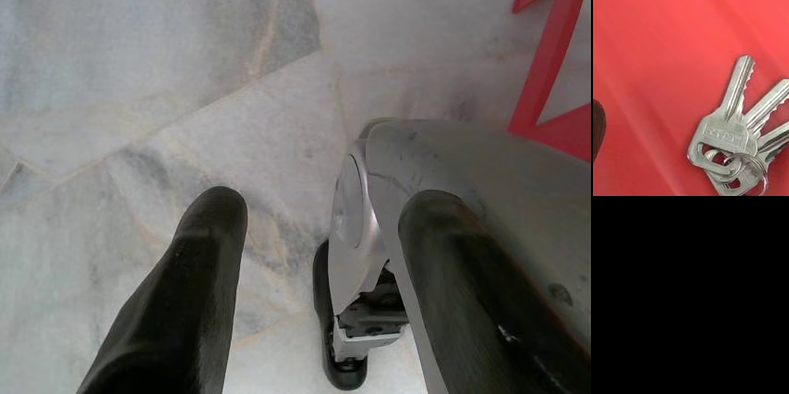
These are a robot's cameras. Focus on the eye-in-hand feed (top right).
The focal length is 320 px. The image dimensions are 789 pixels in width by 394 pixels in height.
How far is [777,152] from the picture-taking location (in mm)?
109

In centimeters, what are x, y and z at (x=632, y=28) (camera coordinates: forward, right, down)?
(12.6, -2.4, -2.8)

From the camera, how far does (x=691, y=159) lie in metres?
0.108

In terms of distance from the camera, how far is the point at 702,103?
0.116 metres

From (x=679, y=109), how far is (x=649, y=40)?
0.031 m

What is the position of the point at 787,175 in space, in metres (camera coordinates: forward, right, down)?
(0.107, 0.032, 0.026)

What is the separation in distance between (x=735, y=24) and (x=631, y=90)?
4.7 cm

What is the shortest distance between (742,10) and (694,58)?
2.8 cm

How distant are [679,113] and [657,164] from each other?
0.065 ft

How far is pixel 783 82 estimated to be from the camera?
0.115 m

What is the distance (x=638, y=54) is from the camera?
123 mm

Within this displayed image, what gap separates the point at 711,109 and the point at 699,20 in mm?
37

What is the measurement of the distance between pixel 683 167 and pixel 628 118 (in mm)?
27

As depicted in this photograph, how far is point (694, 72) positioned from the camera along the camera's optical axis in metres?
0.120

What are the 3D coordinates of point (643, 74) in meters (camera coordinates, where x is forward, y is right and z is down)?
(0.121, -0.018, -0.009)

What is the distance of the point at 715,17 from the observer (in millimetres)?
126

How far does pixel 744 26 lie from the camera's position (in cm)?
12.4

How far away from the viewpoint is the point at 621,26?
0.416 ft
